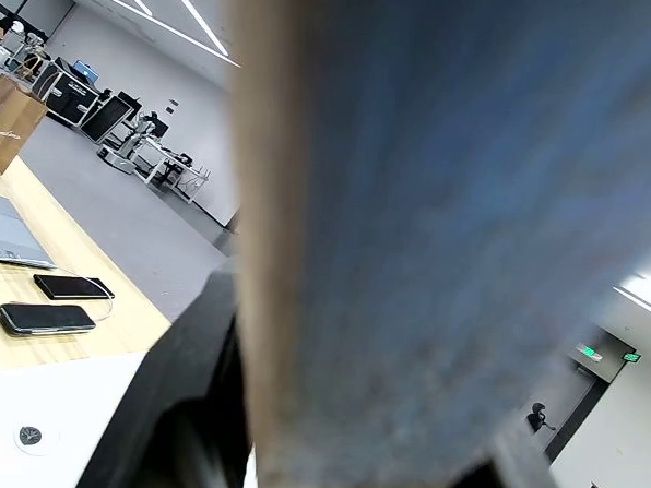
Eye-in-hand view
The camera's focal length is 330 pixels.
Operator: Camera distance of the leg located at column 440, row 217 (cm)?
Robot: 3.6 cm
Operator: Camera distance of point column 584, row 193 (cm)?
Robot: 3.6 cm
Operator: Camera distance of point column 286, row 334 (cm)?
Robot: 4.1 cm
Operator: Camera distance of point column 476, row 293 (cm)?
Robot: 4.0 cm
